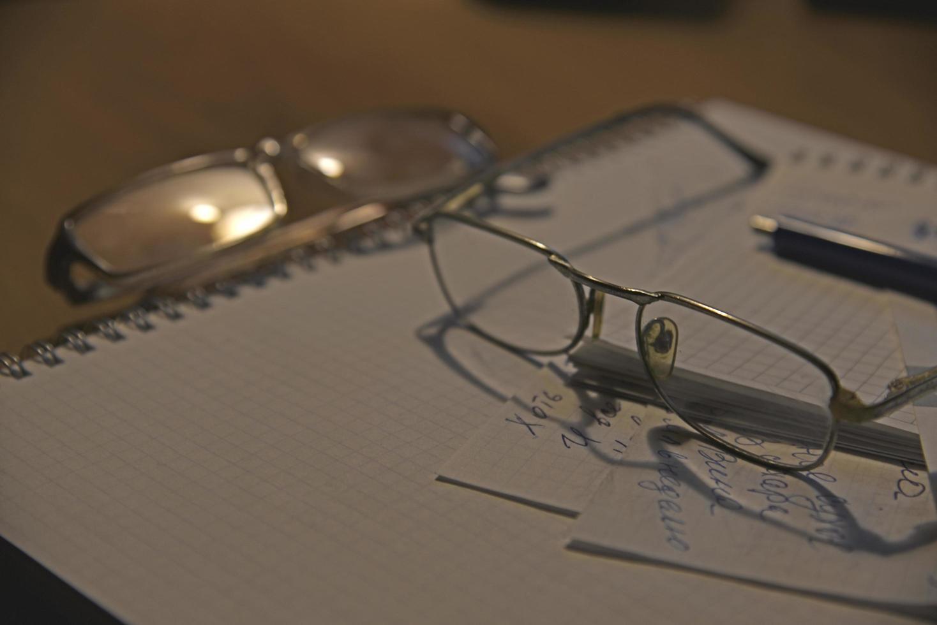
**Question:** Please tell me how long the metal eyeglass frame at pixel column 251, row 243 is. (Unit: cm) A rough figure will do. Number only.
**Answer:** 13

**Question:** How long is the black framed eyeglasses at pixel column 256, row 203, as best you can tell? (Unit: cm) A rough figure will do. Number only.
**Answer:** 13

